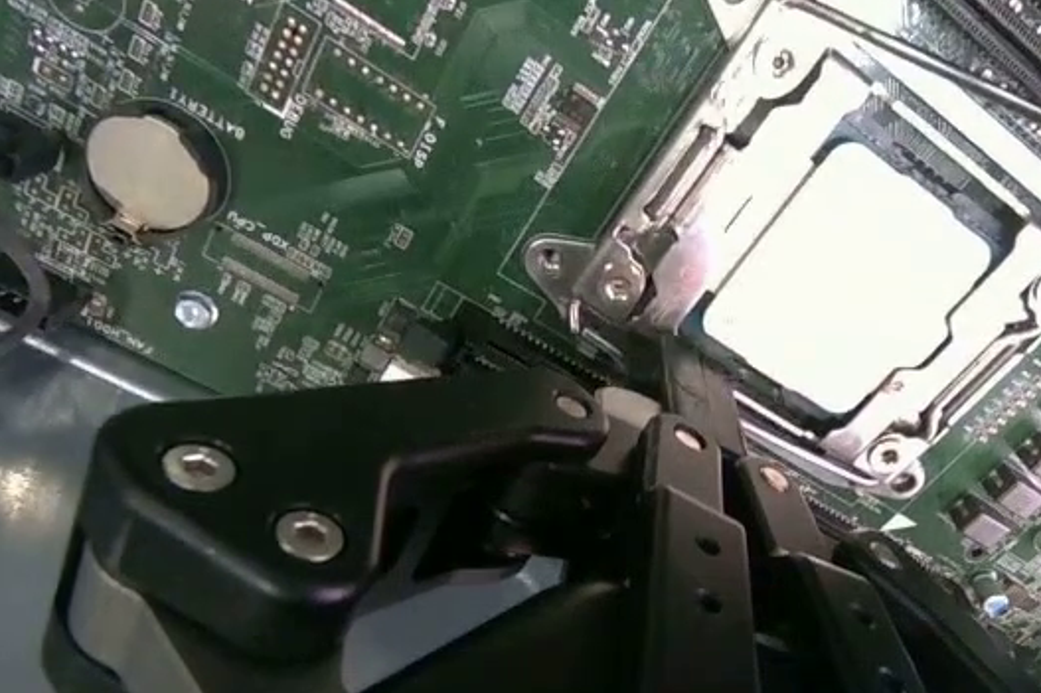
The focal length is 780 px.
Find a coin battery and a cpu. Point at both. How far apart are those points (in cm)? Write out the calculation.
Coin battery: at (151, 172), depth: about 13.3 cm
Cpu: at (844, 283), depth: about 14.5 cm
Offset in the image plane: about 12.4 cm
Depth offset = 14.5 - 13.3 = 1.2 cm
Distance = sqrt(offset in the image plane^2 + depth offset^2) = sqrt(12.4^2 + 1.2^2) = 12.5 cm
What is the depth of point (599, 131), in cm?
13.7
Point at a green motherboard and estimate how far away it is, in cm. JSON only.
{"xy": [392, 76], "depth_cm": 13.2}
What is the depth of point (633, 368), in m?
0.16
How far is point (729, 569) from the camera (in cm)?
9.0
